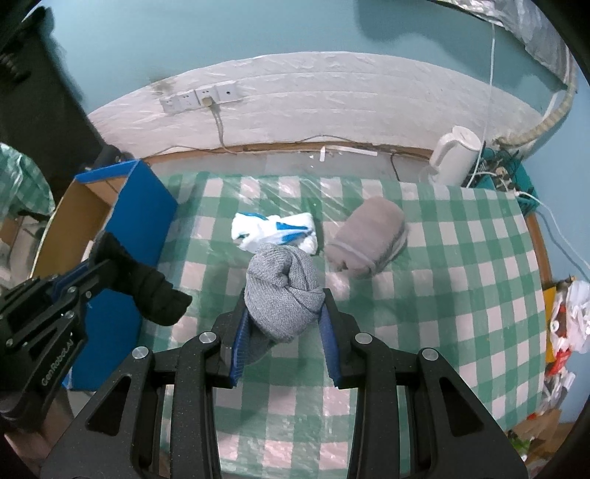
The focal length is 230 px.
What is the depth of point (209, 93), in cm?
67.4
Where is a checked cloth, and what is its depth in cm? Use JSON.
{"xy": [424, 332], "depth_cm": 22.7}
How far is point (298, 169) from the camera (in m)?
0.85
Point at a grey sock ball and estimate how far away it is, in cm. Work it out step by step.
Pixel: (282, 295)
Edge pixels: (266, 244), (297, 335)
Apparent size = √((297 − 266)² + (335 − 244)²) = 96 px
Real size ≈ 4.3 cm
Depth = focal length × real size / apparent size = 230 × 4.3 / 96 = 10.3 cm
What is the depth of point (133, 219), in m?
0.25
